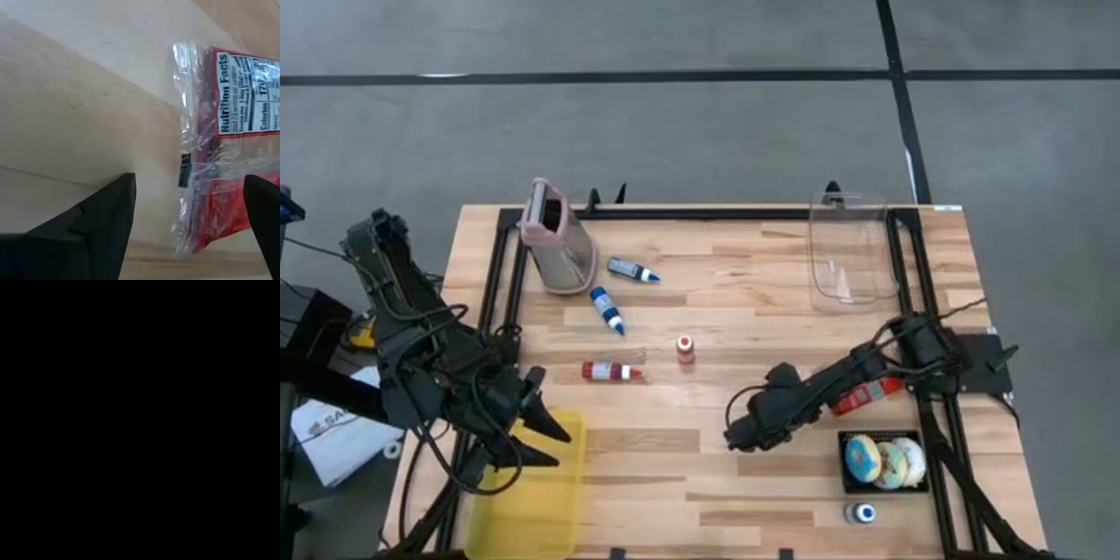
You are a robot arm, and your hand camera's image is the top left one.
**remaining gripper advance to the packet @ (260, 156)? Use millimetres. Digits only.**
37

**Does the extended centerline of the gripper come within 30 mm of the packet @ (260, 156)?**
No

